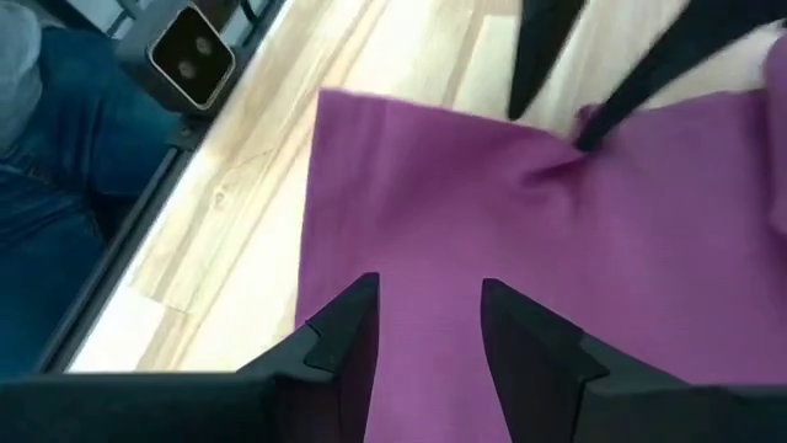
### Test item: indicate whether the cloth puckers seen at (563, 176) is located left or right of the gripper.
right

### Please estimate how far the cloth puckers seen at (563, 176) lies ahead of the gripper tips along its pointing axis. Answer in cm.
6.7 cm

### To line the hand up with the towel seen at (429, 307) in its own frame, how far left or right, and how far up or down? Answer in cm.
0.4 cm right, then 3.3 cm down

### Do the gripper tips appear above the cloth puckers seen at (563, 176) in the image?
no

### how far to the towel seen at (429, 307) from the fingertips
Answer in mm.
55 mm

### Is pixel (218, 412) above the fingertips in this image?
no

